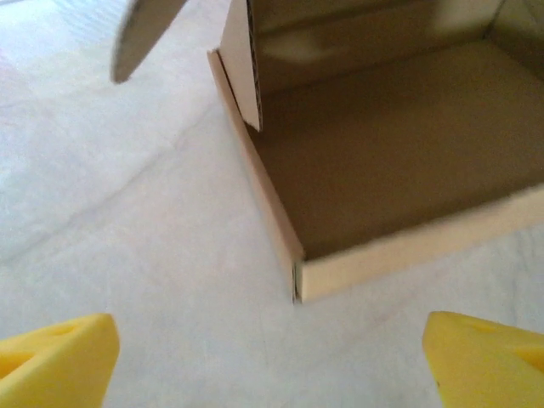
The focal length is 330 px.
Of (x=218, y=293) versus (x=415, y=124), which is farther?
(x=415, y=124)

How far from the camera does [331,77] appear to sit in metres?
0.22

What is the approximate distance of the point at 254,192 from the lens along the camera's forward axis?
0.18 metres

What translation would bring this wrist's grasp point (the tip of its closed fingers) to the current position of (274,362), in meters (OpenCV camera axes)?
(0.002, 0.028, 0.040)

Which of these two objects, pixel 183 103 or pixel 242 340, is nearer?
pixel 242 340

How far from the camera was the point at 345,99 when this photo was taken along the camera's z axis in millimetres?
212

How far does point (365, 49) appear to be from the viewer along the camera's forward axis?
21.1 centimetres

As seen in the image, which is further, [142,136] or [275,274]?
[142,136]

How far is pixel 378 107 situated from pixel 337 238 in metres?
0.10

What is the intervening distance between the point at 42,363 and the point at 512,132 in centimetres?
22.7

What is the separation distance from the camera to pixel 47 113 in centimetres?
24.4

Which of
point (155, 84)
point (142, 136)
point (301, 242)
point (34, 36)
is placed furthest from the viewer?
point (34, 36)

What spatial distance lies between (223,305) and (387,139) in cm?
12.8

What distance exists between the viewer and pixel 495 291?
0.14 meters

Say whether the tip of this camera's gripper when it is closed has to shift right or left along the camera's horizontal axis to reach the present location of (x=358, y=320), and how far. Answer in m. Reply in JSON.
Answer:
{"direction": "right", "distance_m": 0.037}

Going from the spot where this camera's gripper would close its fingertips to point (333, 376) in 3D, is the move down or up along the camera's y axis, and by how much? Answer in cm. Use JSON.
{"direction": "down", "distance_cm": 3.1}

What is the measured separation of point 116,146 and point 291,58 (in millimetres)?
125

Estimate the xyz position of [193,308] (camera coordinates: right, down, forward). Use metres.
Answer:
(-0.033, 0.046, 0.148)

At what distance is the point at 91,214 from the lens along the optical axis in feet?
0.61

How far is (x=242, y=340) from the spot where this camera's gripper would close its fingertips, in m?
0.05

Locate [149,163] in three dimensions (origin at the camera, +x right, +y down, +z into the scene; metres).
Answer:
(-0.072, -0.025, 0.203)

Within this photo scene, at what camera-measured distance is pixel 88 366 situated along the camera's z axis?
80 millimetres

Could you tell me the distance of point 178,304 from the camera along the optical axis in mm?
150

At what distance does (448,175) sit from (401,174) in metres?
0.02

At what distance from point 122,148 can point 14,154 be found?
0.249 ft

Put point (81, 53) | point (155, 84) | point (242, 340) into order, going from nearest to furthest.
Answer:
1. point (242, 340)
2. point (155, 84)
3. point (81, 53)

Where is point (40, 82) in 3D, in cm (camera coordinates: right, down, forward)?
(-18.5, -10.1, 27.0)
